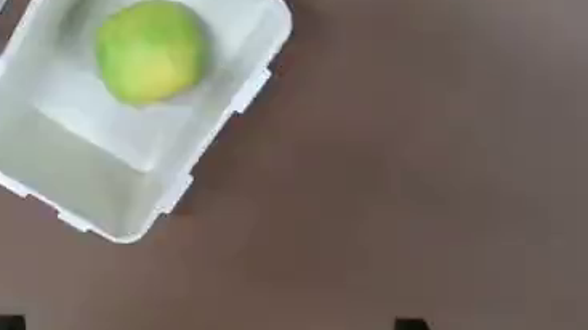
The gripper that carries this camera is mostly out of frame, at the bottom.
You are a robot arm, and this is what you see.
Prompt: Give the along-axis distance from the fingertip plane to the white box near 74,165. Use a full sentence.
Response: Along the tool axis, the white box near 74,165 sits beyond the tool tip by 0.348 meters.

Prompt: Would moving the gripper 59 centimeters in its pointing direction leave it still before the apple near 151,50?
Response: no

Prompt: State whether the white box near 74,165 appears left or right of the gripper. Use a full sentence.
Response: For alignment with the white box near 74,165, the direction of travel is left.

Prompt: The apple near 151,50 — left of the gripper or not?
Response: yes

